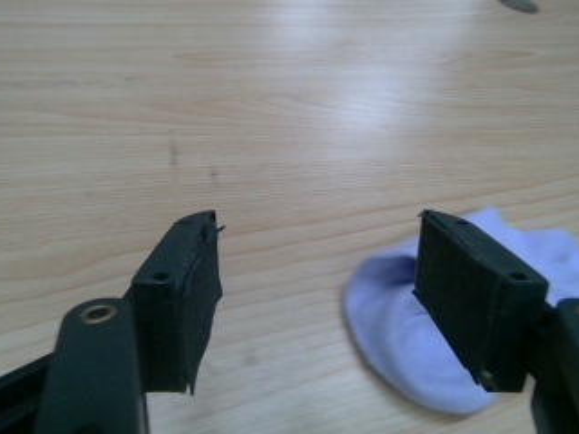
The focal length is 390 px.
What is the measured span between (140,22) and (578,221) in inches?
12.99

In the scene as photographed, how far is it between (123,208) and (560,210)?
0.824 feet

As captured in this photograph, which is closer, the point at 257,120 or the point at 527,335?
the point at 527,335

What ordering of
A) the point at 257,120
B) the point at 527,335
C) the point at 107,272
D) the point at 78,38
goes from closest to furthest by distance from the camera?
the point at 527,335, the point at 107,272, the point at 257,120, the point at 78,38

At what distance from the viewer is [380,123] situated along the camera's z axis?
0.267m

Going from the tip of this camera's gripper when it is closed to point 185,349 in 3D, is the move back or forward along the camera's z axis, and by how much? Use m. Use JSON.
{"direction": "back", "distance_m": 0.041}

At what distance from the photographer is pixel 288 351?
16.1 cm

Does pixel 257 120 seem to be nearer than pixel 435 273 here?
No

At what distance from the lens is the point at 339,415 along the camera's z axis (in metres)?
0.149

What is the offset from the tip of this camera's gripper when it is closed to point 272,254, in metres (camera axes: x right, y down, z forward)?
(-0.014, 0.010, 0.075)

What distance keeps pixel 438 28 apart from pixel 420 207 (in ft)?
0.790

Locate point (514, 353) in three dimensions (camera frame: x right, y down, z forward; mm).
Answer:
(42, 25, 74)

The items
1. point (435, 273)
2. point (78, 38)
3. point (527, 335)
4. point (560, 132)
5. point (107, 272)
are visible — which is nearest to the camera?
point (527, 335)

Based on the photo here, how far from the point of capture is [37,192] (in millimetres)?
187

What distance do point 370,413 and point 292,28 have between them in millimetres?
296

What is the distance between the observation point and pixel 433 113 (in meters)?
0.286

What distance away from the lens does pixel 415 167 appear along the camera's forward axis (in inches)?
9.64

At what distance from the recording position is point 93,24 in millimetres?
284

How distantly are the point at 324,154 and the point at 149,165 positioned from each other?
0.333ft

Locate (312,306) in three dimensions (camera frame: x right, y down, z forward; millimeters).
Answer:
(10, 40, 175)

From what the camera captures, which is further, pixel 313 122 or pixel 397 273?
pixel 313 122

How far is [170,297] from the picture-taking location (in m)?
0.069

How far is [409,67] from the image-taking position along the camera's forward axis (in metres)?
0.320

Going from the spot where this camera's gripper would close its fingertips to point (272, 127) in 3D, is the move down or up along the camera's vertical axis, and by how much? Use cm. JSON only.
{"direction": "up", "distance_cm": 6.4}

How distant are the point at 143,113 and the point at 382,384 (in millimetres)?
196

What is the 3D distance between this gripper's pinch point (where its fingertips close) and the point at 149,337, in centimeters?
5.5

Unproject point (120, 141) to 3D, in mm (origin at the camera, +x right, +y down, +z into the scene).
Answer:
(-95, -42, 216)
